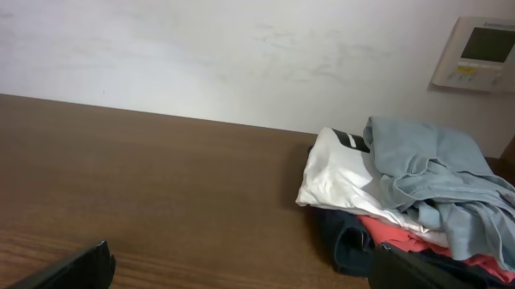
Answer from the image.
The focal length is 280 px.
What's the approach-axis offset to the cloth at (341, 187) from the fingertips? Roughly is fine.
21 cm
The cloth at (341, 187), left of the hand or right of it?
Right
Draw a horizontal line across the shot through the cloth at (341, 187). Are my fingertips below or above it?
Below
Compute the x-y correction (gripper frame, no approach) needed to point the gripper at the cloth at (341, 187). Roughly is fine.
12 cm to the right, then 10 cm down
